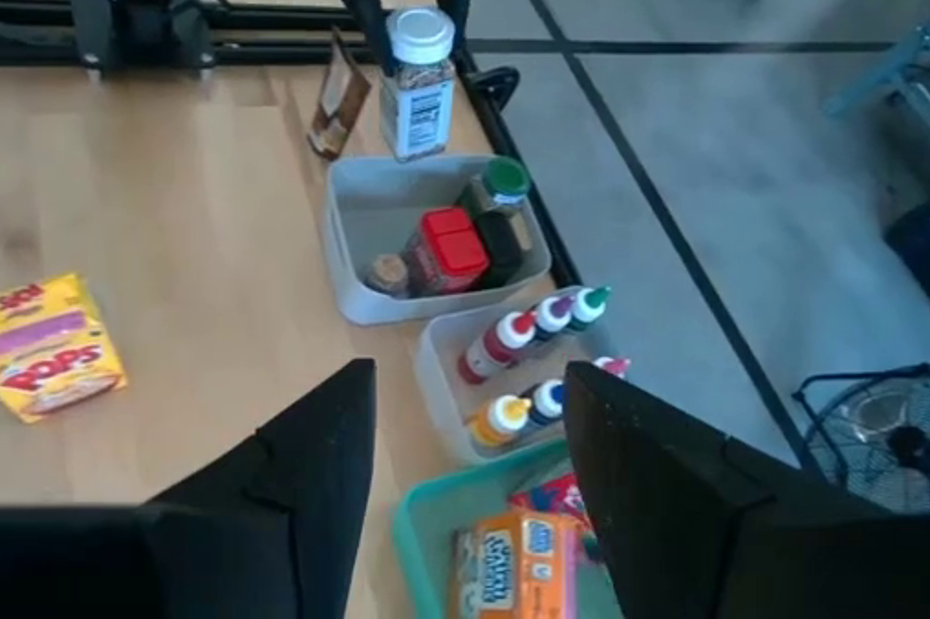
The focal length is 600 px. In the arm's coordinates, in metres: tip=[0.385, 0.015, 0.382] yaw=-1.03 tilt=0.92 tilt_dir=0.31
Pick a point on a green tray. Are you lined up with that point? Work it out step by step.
Green tray: at (442, 508)
Spot straight below the gripper: (278, 568)
Error right in the image ≈ 0.126 m
Error up in the image ≈ 0.048 m
Image right, in the arm's axes = (cos(yaw), sin(yaw)) = (cos(-1.03), sin(-1.03)) = (0.515, -0.857)
Image up, in the arm's axes = (-sin(yaw), cos(yaw)) = (0.857, 0.515)
Move = error right × image right + error up × image up = 0.126 × (0.515, -0.857) + 0.048 × (0.857, 0.515) = (0.106, -0.083) m
New position = tip + move = (0.385, 0.015) + (0.106, -0.083) = (0.491, -0.068) m
Distance to move = √(0.106² + (-0.083)²) = 0.135 m
Lined up (within 0.02 m)? 0.135 ≥ 0.02, so no
